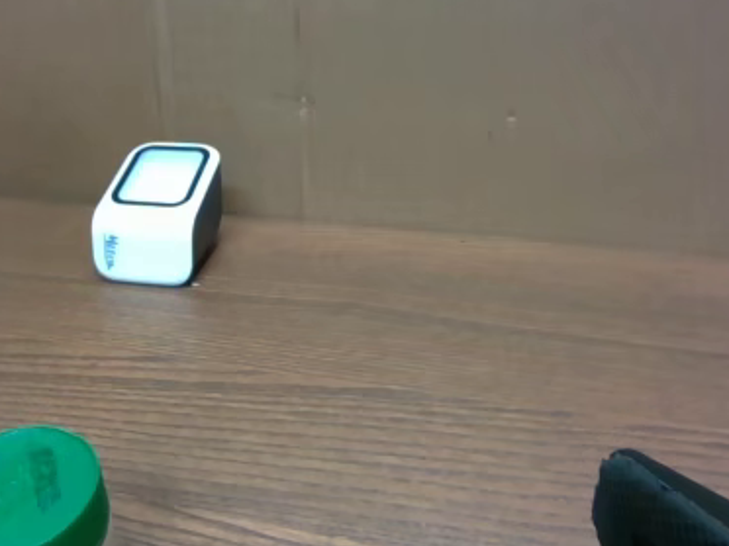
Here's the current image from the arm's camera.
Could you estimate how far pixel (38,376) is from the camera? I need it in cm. 40.7 centimeters.
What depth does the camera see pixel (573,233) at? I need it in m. 0.613 meters.
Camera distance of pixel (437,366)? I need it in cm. 43.6 centimeters.
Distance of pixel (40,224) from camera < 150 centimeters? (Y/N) Y.
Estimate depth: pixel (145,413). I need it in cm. 37.9 centimeters.
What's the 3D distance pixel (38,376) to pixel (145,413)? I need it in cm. 9.1 centimeters.
